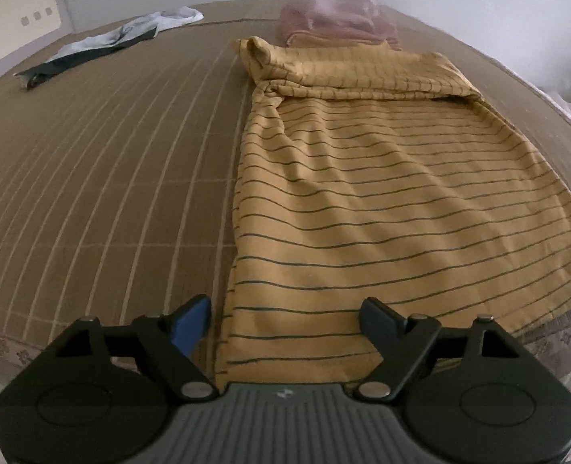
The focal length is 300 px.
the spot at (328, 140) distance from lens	8.9 in.
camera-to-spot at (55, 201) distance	7.5 in.
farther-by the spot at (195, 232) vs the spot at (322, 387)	4.4 in.
